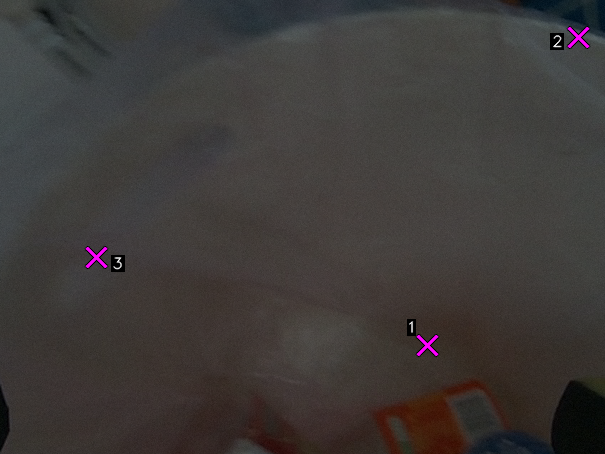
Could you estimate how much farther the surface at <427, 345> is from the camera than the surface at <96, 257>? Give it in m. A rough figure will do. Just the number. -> 0.22
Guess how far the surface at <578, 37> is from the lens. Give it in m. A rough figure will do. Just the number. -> 0.18
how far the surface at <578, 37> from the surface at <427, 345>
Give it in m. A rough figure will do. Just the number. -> 0.27
